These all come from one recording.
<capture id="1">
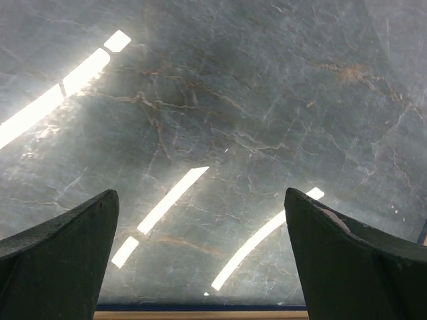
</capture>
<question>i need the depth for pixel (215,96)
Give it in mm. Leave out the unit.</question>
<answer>193</answer>
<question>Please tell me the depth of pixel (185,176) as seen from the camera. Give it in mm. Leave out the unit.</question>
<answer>202</answer>
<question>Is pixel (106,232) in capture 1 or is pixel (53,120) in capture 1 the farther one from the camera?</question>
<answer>pixel (53,120) in capture 1</answer>
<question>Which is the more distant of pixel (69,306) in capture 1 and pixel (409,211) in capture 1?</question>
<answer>pixel (409,211) in capture 1</answer>
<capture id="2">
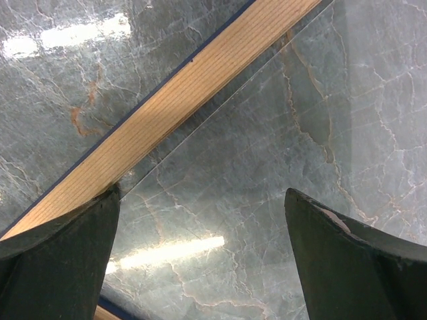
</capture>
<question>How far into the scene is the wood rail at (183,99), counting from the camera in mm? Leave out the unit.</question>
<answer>116</answer>
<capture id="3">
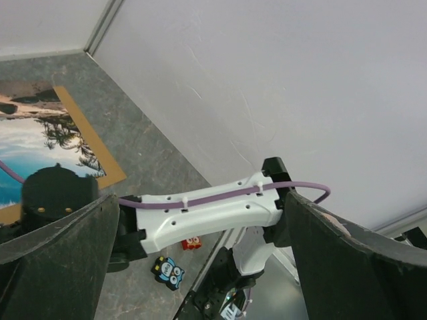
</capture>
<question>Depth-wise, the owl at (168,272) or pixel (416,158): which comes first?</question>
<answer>owl at (168,272)</answer>
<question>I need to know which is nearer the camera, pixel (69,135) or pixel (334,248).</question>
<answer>pixel (334,248)</answer>
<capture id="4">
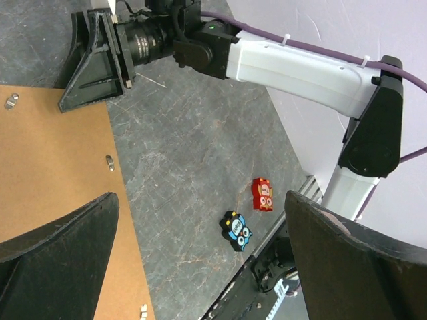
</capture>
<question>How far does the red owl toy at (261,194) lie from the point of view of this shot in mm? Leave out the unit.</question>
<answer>632</answer>
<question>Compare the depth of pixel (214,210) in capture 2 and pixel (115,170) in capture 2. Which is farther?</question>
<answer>pixel (214,210) in capture 2</answer>
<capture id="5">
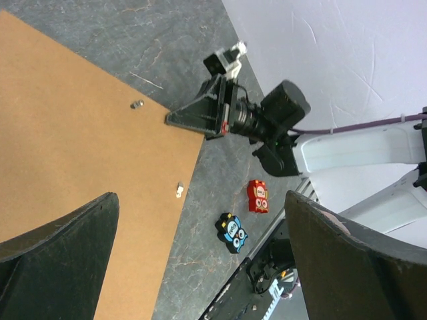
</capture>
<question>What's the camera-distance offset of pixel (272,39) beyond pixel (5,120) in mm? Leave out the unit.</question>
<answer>461</answer>
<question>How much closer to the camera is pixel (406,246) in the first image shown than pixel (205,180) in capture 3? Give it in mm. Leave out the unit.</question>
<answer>863</answer>
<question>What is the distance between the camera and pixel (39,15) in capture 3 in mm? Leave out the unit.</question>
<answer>683</answer>
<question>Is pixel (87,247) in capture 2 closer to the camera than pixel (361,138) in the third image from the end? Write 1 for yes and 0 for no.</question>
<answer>1</answer>
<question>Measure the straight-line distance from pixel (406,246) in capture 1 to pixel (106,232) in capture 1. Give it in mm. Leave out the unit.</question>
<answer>113</answer>
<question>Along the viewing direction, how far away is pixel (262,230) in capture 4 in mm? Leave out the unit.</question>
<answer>633</answer>
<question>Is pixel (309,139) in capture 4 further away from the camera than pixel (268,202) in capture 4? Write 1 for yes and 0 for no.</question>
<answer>1</answer>
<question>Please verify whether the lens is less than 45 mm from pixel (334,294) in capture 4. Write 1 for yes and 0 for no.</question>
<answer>0</answer>
